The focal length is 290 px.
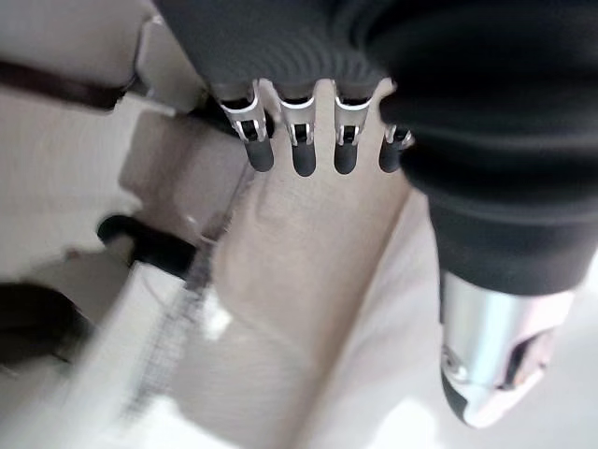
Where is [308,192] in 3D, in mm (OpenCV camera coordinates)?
(4, -63, 373)

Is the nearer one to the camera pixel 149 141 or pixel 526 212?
pixel 526 212

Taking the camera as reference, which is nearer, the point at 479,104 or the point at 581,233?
the point at 479,104

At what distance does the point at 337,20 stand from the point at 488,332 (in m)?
0.14

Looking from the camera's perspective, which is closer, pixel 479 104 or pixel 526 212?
pixel 479 104

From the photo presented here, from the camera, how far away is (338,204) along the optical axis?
369mm

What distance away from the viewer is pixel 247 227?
40.2 centimetres

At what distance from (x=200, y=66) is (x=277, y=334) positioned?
319 mm

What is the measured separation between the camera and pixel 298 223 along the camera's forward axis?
1.220 feet

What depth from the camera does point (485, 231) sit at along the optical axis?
109mm

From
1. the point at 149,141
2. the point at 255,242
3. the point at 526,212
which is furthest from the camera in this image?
the point at 149,141

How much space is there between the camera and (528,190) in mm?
90

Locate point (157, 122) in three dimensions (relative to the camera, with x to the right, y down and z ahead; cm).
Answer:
(-34.3, -27.6, 67.5)

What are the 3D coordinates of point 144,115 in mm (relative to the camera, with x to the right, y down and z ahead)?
(-379, -296, 687)

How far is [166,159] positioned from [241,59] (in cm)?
67.5

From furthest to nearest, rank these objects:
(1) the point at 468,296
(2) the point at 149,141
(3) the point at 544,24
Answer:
(2) the point at 149,141, (1) the point at 468,296, (3) the point at 544,24

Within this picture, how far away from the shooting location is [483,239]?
11.1 centimetres

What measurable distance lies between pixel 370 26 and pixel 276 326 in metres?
0.35

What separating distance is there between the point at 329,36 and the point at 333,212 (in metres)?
0.30

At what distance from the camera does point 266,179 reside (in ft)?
1.30

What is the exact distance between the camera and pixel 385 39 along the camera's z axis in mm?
67

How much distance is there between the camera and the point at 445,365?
17.0 centimetres
